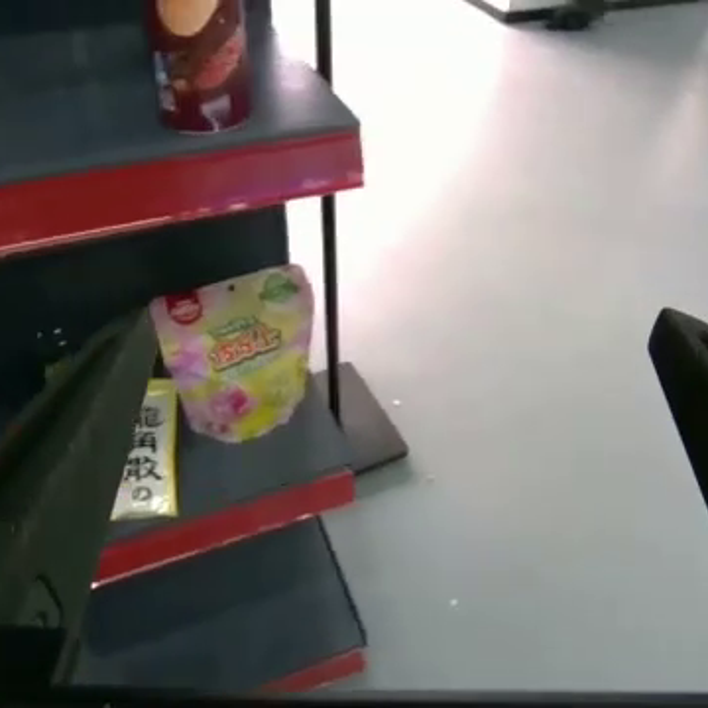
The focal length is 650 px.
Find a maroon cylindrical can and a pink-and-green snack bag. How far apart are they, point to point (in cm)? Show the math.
Maroon cylindrical can: at (201, 48), depth ~ 40.3 cm
Pink-and-green snack bag: at (238, 354), depth ~ 71.4 cm
Gap in the image plane ~ 19.3 cm
Depth gap = 71.4 - 40.3 = 31.1 cm
Distance = sqrt(gap in the image plane**2 + depth gap**2) = sqrt(19.3**2 + 31.1**2) = 36.6 cm
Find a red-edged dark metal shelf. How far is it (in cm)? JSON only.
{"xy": [18, 207], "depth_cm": 39.6}
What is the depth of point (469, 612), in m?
1.234
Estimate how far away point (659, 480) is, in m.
1.480
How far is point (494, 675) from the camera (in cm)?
115.5
